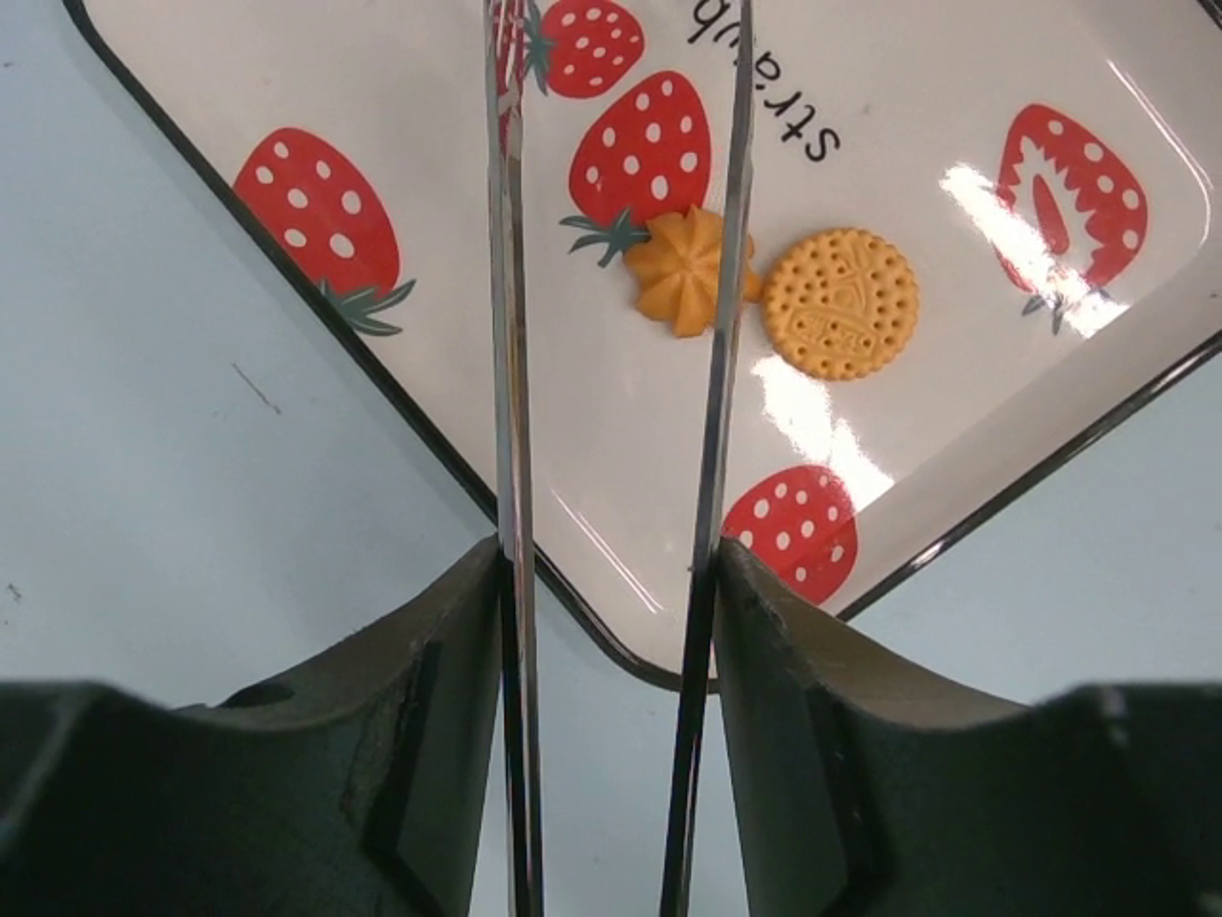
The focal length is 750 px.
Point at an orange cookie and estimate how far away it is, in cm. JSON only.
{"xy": [842, 297], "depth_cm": 23.6}
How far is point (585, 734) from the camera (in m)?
0.284
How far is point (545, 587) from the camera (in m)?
0.275
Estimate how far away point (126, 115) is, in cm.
26.5
